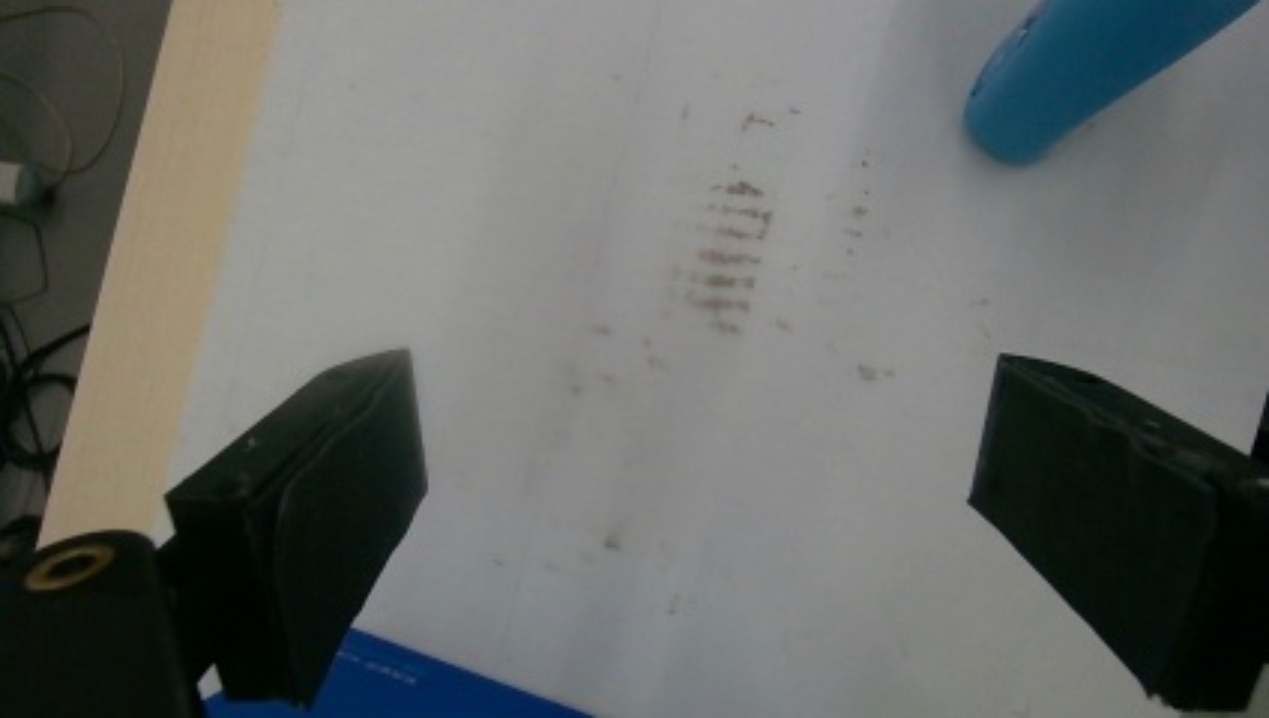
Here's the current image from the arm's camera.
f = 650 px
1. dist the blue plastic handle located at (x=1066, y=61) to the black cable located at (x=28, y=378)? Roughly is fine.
172 centimetres
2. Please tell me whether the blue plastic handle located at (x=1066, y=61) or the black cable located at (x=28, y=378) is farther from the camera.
The black cable
